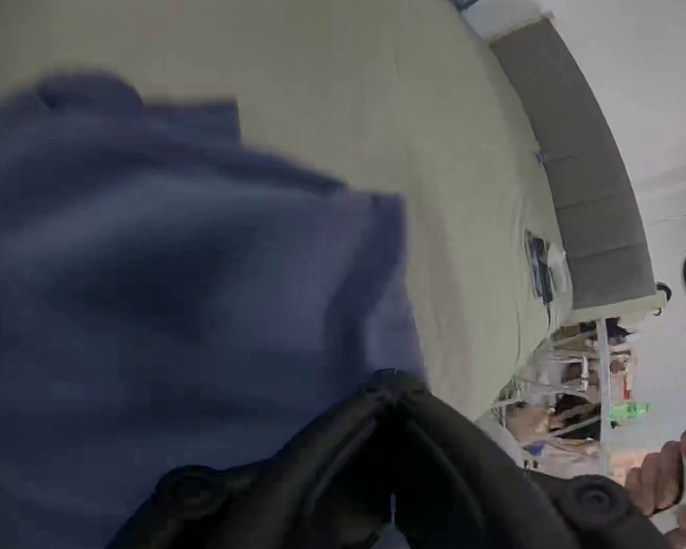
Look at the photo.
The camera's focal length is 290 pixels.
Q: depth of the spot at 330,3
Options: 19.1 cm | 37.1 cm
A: 19.1 cm
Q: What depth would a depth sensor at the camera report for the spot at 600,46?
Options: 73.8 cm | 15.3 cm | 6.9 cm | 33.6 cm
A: 73.8 cm
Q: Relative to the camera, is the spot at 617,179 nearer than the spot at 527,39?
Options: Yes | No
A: Yes
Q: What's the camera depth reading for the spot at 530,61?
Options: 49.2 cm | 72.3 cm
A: 72.3 cm
